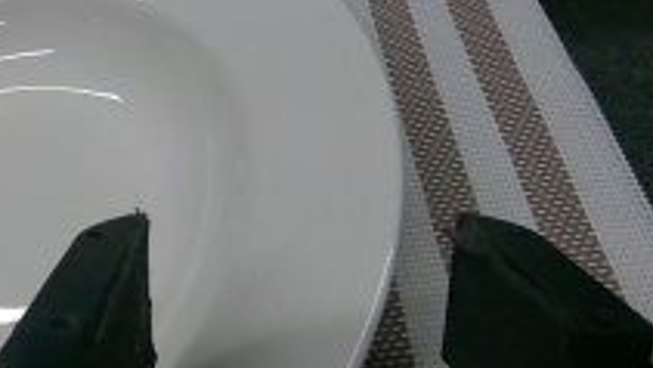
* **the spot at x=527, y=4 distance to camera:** 21.3 centimetres
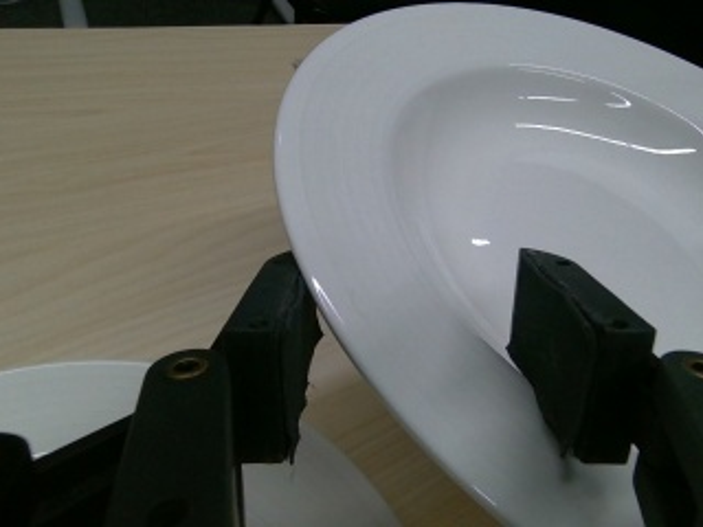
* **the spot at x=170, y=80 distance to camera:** 35.7 centimetres
